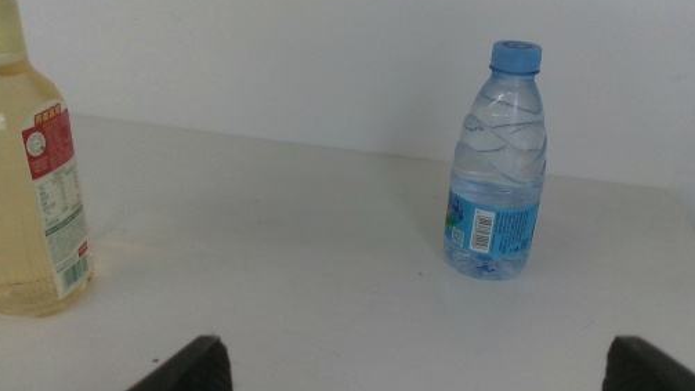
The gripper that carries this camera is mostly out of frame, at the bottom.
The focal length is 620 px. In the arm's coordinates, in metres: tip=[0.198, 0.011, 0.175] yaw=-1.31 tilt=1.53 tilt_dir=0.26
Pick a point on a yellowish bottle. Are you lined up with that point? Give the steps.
Yellowish bottle: pixel (15, 169)
Going straight down, the gripper lands: below the image
Gap right in the image ≈ -0.204 m
Gap up in the image ≈ 0.219 m
Image right, in the arm's axes = (cos(yaw), sin(yaw)) = (cos(-1.31), sin(-1.31)) = (0.258, -0.966)
Image up, in the arm's axes = (-sin(yaw), cos(yaw)) = (0.966, 0.258)
Move = gap right · image right + gap up · image up = -0.204 · (0.258, -0.966) + 0.219 · (0.966, 0.258) = (0.159, 0.254) m
New position = tip + move = (0.198, 0.011) + (0.159, 0.254) = (0.357, 0.265) m
Distance to move = √(0.159² + 0.254²) = 0.300 m
Lined up (within 0.02 m)? 0.300 ≥ 0.02, so no
